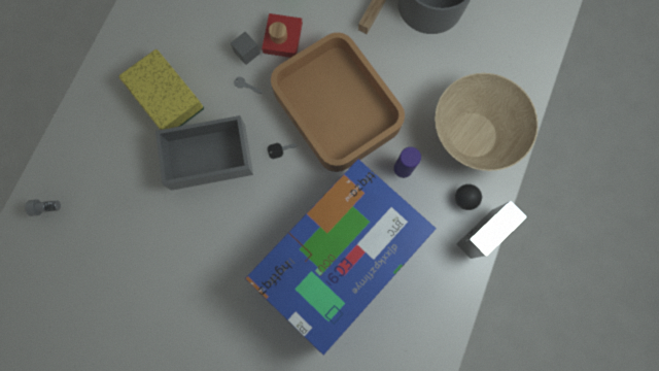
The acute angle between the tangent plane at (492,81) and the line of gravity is 22 degrees.
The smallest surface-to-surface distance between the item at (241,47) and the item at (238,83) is 2.3 cm.
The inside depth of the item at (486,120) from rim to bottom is 6.7 cm.
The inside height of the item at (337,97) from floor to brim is 3.3 cm.
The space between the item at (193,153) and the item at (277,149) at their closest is 2.8 cm.
